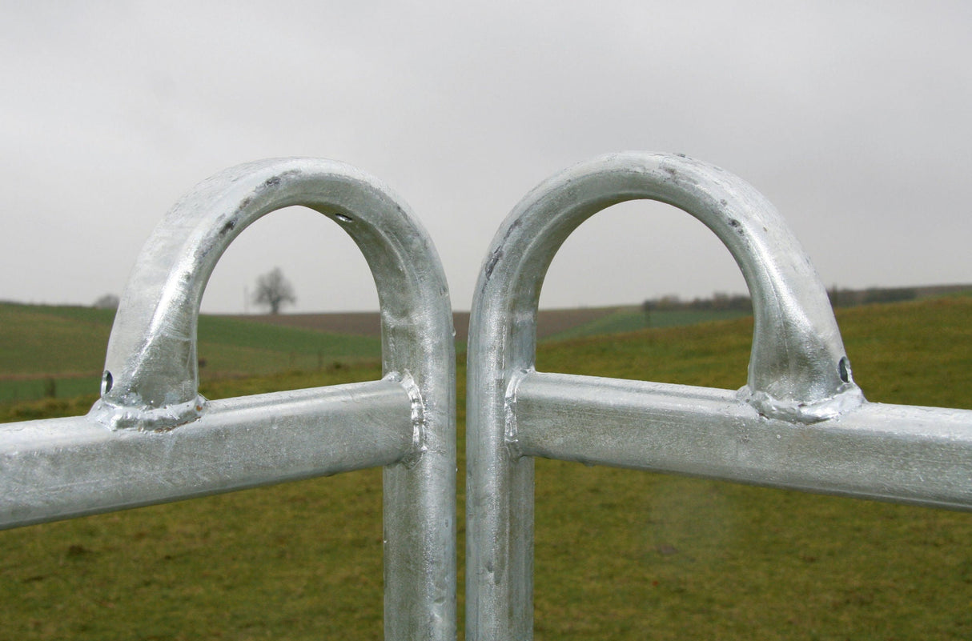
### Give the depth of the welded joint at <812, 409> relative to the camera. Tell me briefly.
The welded joint at <812, 409> lies at roughly 72.9 cm from the camera.

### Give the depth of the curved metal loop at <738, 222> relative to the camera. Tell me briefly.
The curved metal loop at <738, 222> lies at roughly 74.4 cm from the camera.

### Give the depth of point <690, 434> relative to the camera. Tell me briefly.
Point <690, 434> lies at roughly 77.2 cm from the camera.

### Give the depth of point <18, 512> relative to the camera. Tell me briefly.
Point <18, 512> lies at roughly 67.3 cm from the camera.

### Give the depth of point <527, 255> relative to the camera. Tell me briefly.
Point <527, 255> lies at roughly 84.4 cm from the camera.

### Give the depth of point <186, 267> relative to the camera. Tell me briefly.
Point <186, 267> lies at roughly 71.8 cm from the camera.

